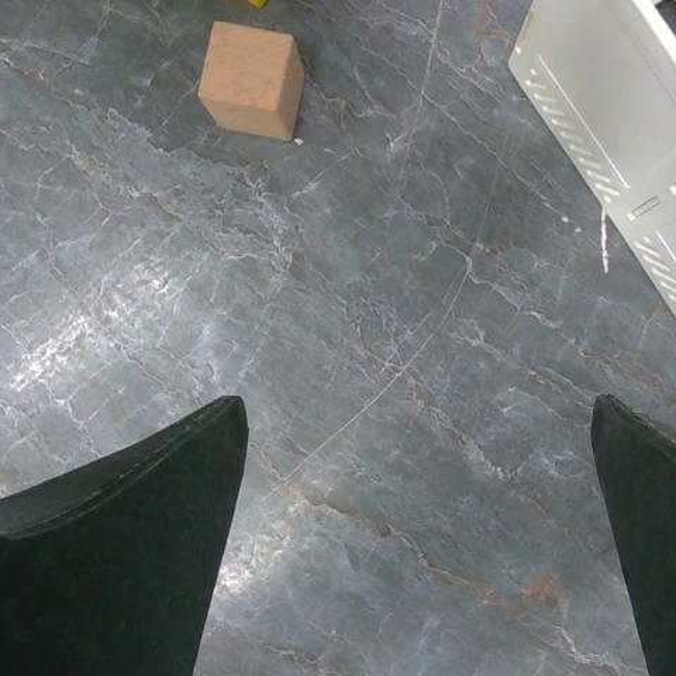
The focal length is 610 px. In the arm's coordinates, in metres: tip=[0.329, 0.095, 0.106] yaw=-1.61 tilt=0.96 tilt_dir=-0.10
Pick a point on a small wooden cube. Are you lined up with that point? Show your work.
Small wooden cube: at (251, 80)
Where the gripper would land if it went straight down: (400, 398)
Gap right in the picture ≈ -0.056 m
Gap up in the picture ≈ 0.115 m
Picture right, in the arm's axes = (cos(yaw), sin(yaw)) = (cos(-1.61), sin(-1.61)) = (-0.039, -0.999)
Picture up, in the arm's axes = (-sin(yaw), cos(yaw)) = (0.999, -0.039)
Move = gap right * picture right + gap up * picture up = -0.056 * (-0.039, -0.999) + 0.115 * (0.999, -0.039) = (0.117, 0.051) m
Target = tip + move = (0.329, 0.095) + (0.117, 0.051) = (0.446, 0.146) m
Distance to move = sqrt(0.117^2 + 0.051^2) = 0.128 m
Lined up (within 0.02 m)? 0.128 >= 0.02, so no
